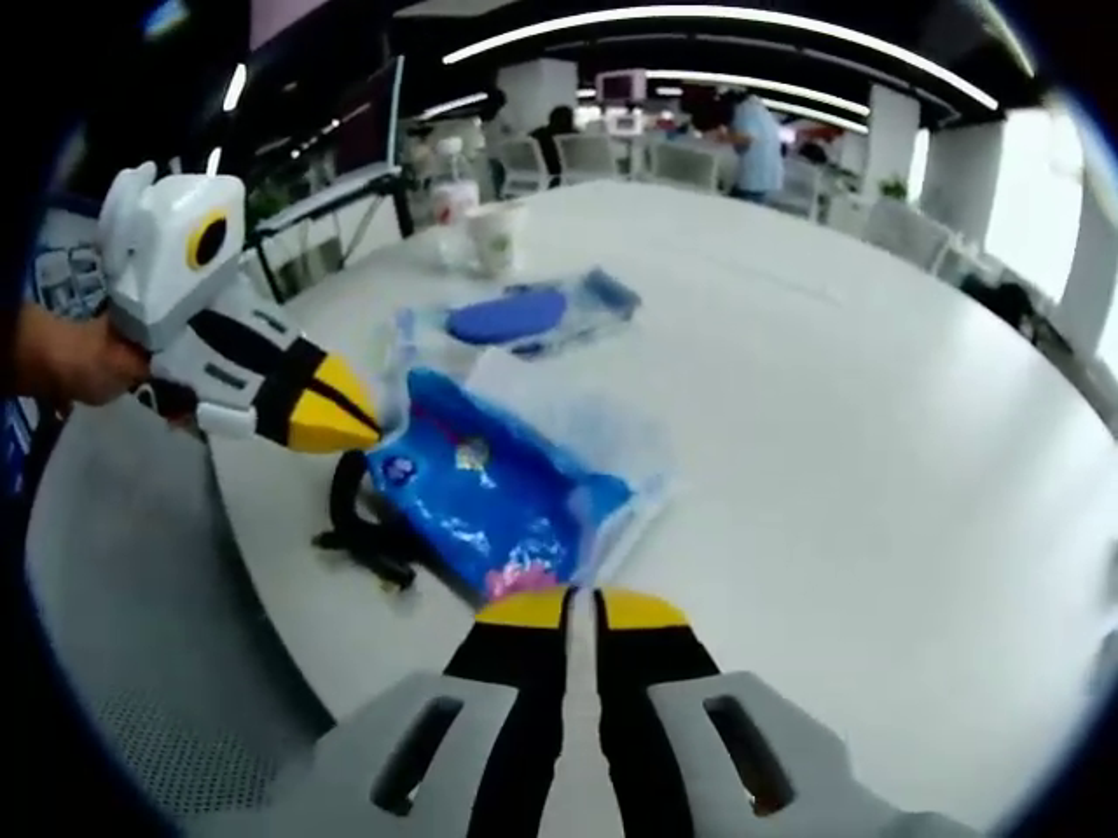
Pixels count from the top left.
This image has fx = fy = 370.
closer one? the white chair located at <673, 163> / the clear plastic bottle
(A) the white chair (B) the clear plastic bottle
(B) the clear plastic bottle
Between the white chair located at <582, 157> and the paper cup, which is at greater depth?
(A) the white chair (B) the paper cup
(A) the white chair
